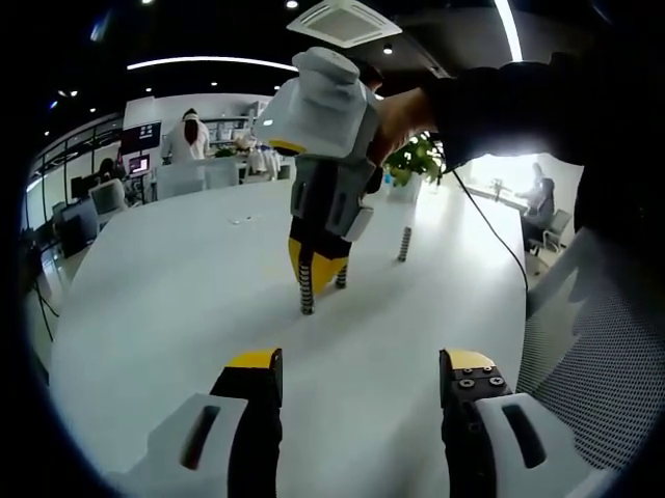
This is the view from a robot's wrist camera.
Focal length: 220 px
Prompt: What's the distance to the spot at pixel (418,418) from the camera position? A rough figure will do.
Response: approx. 13 centimeters

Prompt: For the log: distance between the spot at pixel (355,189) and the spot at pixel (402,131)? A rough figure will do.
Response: approx. 7 centimeters

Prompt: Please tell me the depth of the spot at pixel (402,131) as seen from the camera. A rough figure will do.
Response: approx. 17 centimeters

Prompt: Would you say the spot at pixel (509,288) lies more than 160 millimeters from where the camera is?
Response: yes

